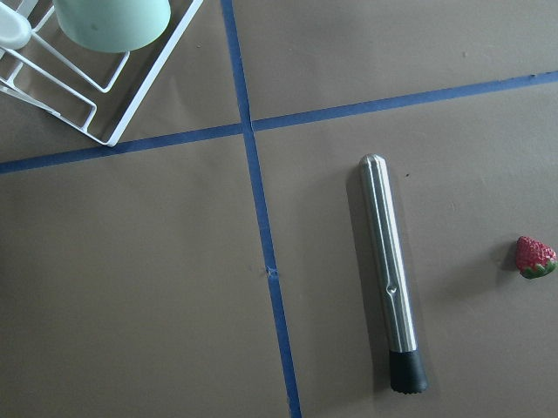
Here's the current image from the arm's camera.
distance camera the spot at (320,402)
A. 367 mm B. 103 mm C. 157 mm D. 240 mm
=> A. 367 mm
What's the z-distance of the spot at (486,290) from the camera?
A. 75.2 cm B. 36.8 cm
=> B. 36.8 cm
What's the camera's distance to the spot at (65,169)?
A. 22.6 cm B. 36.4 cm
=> B. 36.4 cm
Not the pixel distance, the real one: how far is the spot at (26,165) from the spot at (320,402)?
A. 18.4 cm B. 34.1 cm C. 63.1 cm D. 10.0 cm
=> B. 34.1 cm
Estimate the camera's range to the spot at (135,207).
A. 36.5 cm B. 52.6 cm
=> A. 36.5 cm
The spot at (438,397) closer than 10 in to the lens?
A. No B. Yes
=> A. No
